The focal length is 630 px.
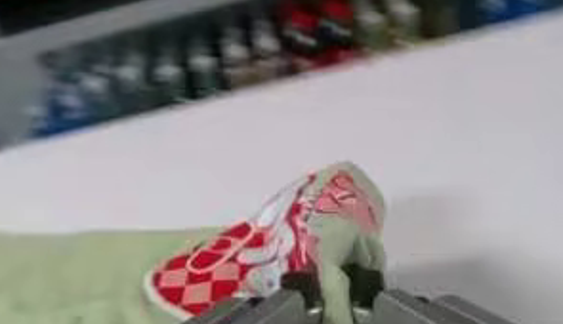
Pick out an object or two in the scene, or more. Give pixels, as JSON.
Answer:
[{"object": "graphic", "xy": [254, 244]}]

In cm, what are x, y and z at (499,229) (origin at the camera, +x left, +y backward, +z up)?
(-12.0, -34.6, -3.7)

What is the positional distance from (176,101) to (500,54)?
957mm

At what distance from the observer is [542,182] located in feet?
1.208

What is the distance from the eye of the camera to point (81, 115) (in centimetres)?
134.4

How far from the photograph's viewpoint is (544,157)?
385mm

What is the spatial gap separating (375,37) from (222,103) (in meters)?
0.853

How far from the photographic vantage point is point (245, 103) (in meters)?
0.535

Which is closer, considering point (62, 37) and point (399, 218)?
point (399, 218)

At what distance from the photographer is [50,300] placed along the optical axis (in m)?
0.377

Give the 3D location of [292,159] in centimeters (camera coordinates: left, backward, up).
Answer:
(-0.9, -45.0, 0.2)

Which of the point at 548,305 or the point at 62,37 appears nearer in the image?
the point at 548,305

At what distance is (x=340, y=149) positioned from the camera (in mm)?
445

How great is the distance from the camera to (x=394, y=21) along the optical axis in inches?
51.87

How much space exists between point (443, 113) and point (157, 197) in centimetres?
21.4

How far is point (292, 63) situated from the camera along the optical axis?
1.332m

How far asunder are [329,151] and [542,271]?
17.4 centimetres

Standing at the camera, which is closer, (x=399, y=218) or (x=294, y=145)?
(x=399, y=218)
